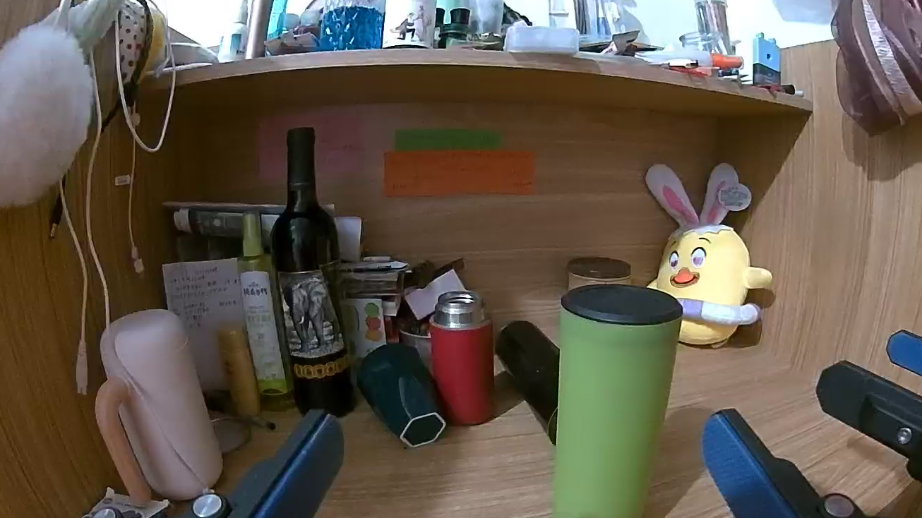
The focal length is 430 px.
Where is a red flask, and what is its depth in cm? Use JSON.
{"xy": [462, 356], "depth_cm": 39.5}
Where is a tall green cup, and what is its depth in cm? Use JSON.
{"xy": [611, 427], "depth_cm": 21.7}
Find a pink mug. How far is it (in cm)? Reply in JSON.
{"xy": [159, 406], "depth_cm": 22.8}
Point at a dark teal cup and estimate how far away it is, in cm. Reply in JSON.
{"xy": [404, 399], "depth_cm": 37.3}
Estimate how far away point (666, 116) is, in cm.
62.1
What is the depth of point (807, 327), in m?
0.500
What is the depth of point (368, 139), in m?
0.528
